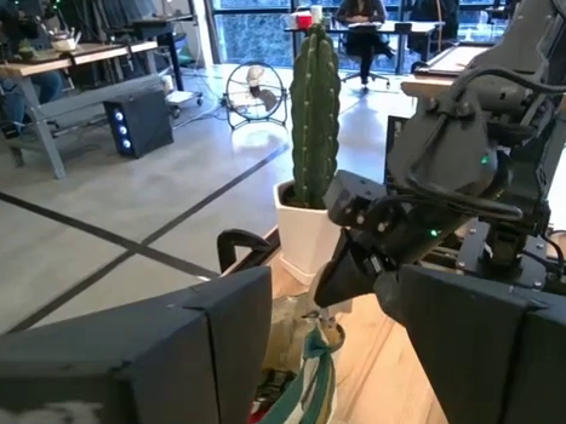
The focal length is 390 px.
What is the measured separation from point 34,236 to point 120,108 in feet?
4.178

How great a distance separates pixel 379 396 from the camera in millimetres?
451

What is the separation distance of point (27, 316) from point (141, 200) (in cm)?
109.1

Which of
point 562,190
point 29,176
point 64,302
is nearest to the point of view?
point 64,302

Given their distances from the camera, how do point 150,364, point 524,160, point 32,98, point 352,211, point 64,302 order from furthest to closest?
1. point 32,98
2. point 64,302
3. point 524,160
4. point 352,211
5. point 150,364

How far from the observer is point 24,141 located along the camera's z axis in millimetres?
3318

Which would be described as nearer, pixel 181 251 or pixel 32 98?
pixel 181 251

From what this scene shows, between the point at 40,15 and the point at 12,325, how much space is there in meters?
2.613

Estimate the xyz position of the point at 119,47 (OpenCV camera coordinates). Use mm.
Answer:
(-1343, -1353, 3298)

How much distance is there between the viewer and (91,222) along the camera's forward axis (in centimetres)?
256.8

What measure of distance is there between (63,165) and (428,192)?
12.071 ft

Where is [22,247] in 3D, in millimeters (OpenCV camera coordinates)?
(-1527, 211, 2359)

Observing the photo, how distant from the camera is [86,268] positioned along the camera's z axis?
84.57 inches

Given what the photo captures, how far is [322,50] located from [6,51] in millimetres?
3516

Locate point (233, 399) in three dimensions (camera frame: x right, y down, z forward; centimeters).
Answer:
(-1.0, 3.7, 7.7)

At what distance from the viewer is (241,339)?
80 mm

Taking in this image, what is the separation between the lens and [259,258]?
68.4cm

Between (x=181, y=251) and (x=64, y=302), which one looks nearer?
(x=64, y=302)

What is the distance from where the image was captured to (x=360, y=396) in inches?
17.86

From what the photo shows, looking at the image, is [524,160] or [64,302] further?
[64,302]

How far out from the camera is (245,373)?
8.3cm

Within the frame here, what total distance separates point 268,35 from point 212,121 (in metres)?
1.473

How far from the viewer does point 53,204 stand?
2.818 m
